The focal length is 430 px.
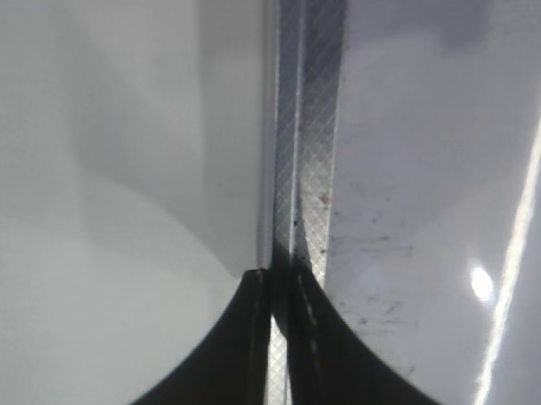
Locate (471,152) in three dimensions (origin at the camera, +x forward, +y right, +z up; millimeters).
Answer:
(118, 56, 14)

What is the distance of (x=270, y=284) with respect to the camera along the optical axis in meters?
0.116

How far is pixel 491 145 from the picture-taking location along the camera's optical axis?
0.119 m

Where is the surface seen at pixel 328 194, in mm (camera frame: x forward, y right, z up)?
(116, 16, 2)

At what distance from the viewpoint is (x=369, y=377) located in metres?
0.070

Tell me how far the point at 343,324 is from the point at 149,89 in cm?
7.0

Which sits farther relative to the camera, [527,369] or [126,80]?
[527,369]

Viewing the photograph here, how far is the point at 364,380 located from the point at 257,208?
0.059 meters

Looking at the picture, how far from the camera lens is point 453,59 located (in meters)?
0.108

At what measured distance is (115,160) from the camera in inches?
4.22

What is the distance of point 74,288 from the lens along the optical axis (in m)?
0.120

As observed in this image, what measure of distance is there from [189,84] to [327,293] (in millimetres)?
72

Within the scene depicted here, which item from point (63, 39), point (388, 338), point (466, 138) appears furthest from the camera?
point (388, 338)

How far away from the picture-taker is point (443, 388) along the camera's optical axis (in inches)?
6.07

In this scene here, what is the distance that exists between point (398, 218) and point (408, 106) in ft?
0.105

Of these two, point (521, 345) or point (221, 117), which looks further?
point (521, 345)

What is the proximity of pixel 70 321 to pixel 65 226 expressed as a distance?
30 mm

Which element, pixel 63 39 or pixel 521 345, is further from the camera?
pixel 521 345

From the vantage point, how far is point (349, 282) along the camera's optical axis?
12.9cm

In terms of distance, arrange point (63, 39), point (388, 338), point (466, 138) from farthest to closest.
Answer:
point (388, 338) > point (466, 138) > point (63, 39)

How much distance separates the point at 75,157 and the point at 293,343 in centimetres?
6.9

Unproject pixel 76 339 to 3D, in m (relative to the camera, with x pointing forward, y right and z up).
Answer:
(0.126, -0.056, -0.040)

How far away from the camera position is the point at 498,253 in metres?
0.134
